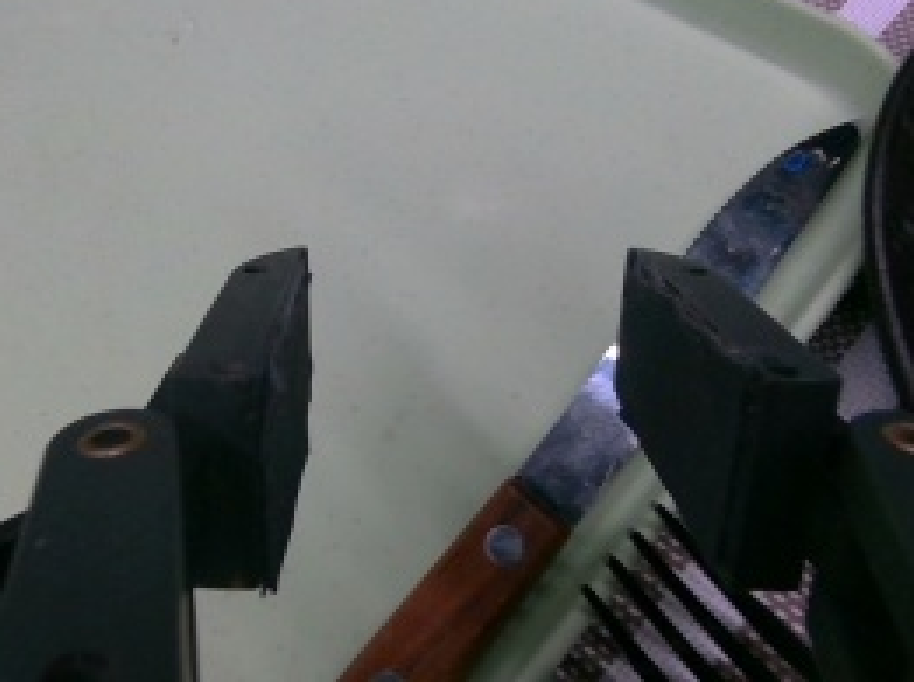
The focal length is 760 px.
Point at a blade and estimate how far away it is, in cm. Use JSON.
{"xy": [744, 239], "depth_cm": 14.6}
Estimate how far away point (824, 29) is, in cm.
16.2
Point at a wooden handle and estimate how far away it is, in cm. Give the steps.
Location: (425, 648)
Opposite edges: (423, 576), (491, 632)
Size in pixels = √((491 − 423)² + (632 − 576)²) = 88 px
True size ≈ 1.3 cm
Depth = focal length × true size / size in pixels = 760 × 1.3 / 88 = 11.2 cm
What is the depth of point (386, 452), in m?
0.139
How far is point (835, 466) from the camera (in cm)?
6.8
